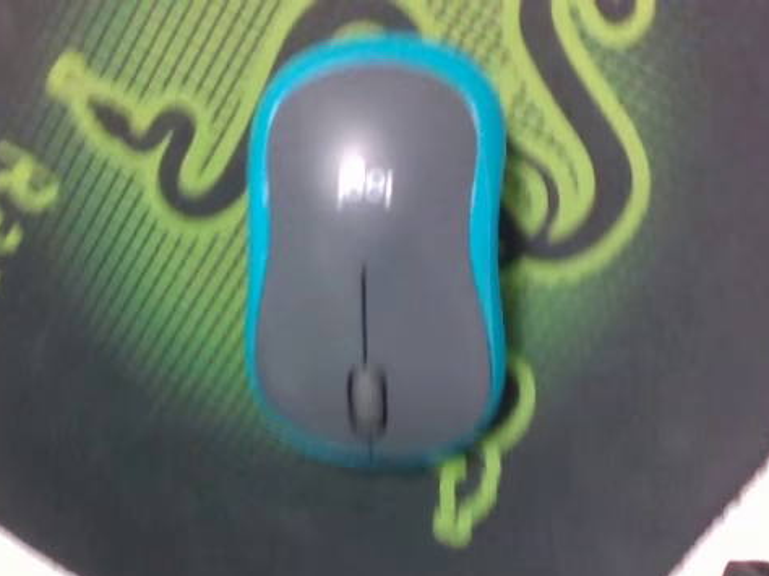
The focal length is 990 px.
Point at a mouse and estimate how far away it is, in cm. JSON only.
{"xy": [373, 268], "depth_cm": 21.0}
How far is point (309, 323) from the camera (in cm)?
21.7
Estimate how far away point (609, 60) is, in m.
0.22
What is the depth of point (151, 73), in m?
0.24
